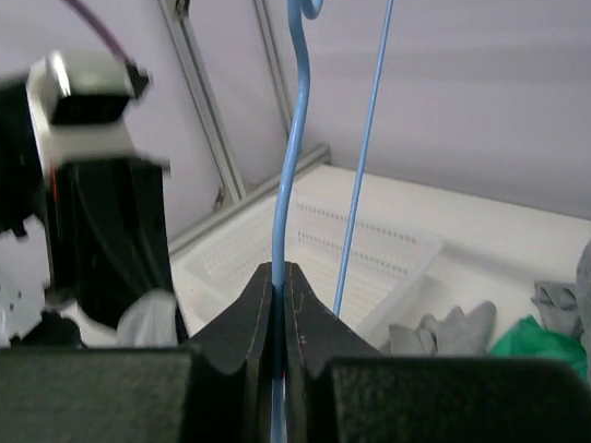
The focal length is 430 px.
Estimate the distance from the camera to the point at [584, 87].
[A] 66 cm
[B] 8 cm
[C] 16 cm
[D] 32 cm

A

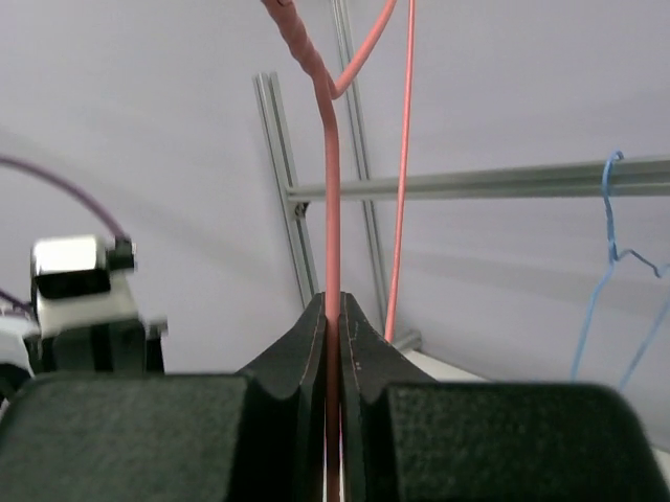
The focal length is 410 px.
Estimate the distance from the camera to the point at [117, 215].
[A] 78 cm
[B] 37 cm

A

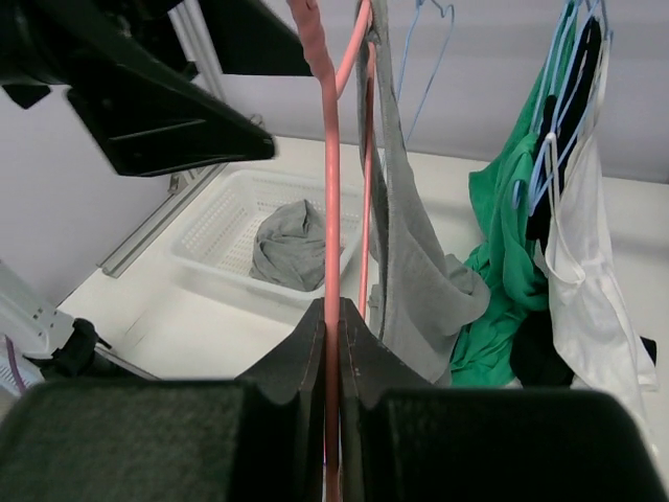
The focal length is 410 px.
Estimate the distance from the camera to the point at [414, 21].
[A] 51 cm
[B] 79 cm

B

